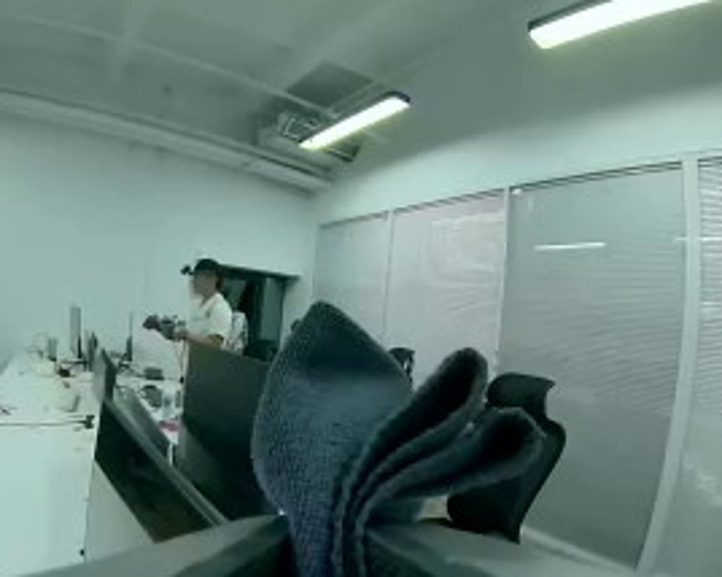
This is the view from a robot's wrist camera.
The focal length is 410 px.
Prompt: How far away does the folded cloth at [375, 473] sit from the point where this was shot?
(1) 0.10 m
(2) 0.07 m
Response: 1

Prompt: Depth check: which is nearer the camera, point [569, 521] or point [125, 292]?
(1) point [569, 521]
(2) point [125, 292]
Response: 1

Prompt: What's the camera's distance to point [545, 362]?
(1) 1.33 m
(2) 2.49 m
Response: 2

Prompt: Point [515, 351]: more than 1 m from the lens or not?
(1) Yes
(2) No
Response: 1

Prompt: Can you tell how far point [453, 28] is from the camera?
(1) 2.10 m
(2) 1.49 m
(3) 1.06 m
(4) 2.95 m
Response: 4

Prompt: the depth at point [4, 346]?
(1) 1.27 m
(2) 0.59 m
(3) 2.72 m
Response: 3

